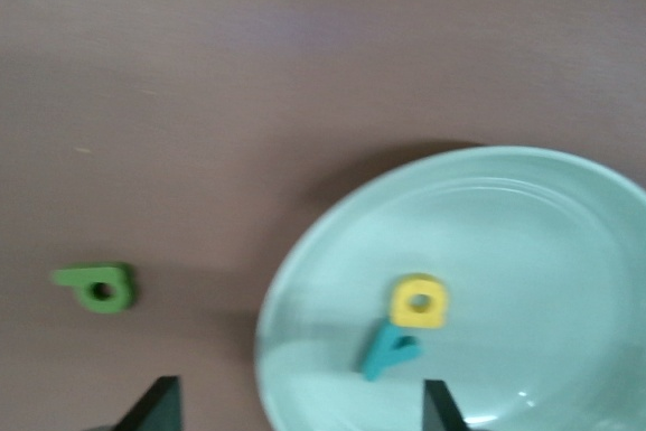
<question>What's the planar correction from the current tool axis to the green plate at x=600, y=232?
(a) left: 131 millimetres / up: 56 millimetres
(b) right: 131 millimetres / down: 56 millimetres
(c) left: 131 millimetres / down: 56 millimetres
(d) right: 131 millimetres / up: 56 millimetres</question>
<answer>(d)</answer>
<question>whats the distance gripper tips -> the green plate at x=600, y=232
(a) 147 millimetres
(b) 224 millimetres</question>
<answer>(a)</answer>
